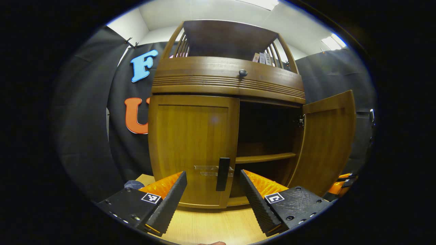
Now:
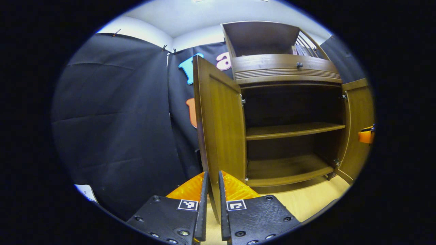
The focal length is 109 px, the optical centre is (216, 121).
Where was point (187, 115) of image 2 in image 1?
[123, 115]
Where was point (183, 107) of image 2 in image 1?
[121, 106]
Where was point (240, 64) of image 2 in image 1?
[168, 67]
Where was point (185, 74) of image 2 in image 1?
[133, 70]
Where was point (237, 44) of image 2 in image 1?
[194, 44]
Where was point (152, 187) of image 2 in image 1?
[94, 184]
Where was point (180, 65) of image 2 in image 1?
[132, 60]
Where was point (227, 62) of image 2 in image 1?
hidden
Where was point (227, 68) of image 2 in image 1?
hidden
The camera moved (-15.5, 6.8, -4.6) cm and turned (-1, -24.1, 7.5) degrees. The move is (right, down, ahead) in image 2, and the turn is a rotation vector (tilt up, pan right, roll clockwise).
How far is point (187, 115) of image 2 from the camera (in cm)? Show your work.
Same point in image 1: (123, 115)
Lens distortion: too large to triangulate
Depth ≈ 86.2 cm
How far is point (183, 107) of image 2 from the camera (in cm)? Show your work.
Same point in image 1: (121, 106)
Lens distortion: too large to triangulate
Depth ≈ 85.3 cm
